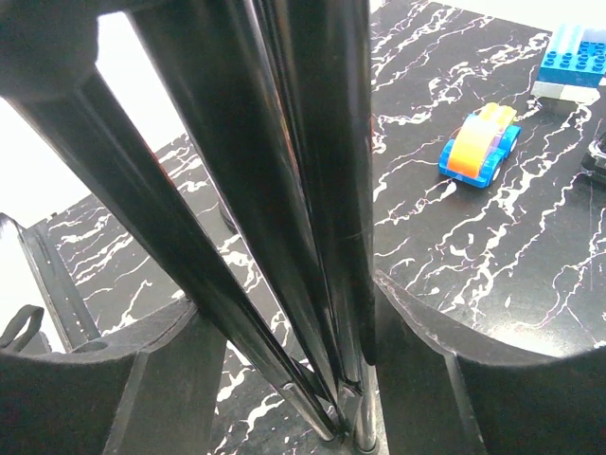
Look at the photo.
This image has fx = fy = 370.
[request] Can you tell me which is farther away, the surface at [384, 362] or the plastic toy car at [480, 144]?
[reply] plastic toy car at [480, 144]
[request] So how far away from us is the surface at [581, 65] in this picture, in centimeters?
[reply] 41.1
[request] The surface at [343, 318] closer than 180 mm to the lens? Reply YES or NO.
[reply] YES
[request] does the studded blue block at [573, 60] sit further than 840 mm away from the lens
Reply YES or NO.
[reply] NO
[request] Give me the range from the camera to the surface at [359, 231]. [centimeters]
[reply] 8.3
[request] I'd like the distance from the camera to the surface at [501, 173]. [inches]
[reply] 15.6
